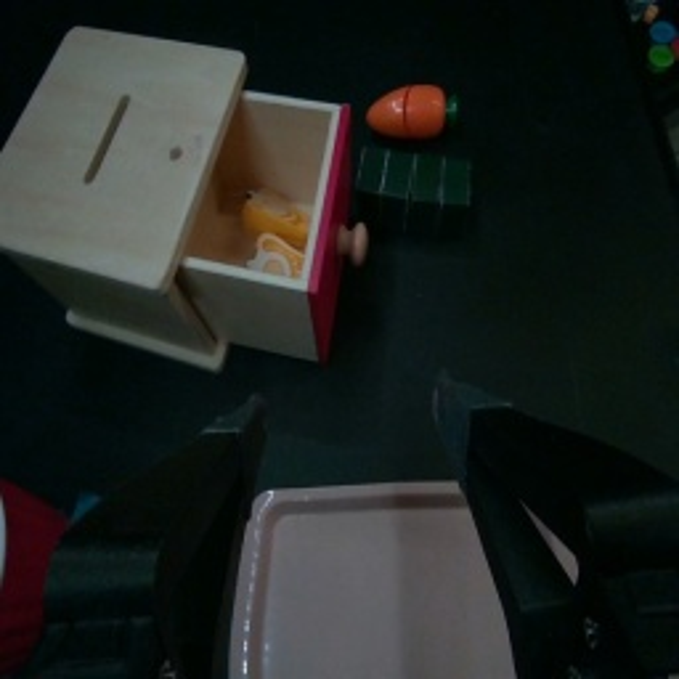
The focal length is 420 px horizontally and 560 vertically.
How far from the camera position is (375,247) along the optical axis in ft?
1.177

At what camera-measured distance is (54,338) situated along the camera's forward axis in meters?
0.357

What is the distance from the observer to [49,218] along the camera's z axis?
27.4 centimetres

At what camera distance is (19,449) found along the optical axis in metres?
0.327

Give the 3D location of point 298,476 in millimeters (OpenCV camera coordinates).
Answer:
(-31, 73, 304)

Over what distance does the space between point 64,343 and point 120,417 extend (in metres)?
0.081

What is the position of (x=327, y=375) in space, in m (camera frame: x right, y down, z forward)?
(-0.010, 0.019, 0.327)

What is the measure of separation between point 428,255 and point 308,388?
131 mm

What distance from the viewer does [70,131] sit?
29.6 centimetres

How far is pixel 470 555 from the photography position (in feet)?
0.907

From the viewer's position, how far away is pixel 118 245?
0.263m

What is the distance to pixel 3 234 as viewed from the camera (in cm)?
27.2

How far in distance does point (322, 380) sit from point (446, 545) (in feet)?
0.415

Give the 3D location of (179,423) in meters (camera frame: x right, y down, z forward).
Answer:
(-0.127, 0.047, 0.325)

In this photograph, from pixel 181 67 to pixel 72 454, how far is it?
239 mm

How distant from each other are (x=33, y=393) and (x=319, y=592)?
0.875 ft

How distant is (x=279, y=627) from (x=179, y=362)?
17.3cm

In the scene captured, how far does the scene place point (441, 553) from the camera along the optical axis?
0.279m
